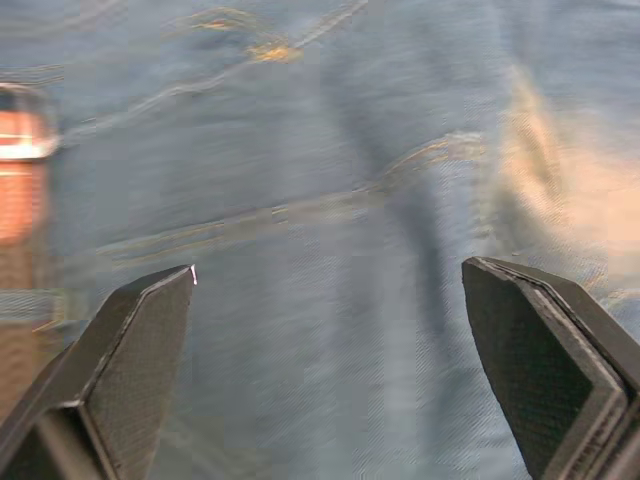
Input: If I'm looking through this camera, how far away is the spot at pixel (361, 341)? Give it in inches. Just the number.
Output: 6.1
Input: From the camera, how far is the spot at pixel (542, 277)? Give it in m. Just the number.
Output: 0.079
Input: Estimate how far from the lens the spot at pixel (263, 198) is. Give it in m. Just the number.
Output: 0.190
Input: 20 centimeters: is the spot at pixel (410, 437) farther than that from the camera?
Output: nope
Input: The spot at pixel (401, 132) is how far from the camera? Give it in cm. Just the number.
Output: 19.3
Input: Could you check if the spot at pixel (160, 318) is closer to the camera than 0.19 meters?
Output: yep
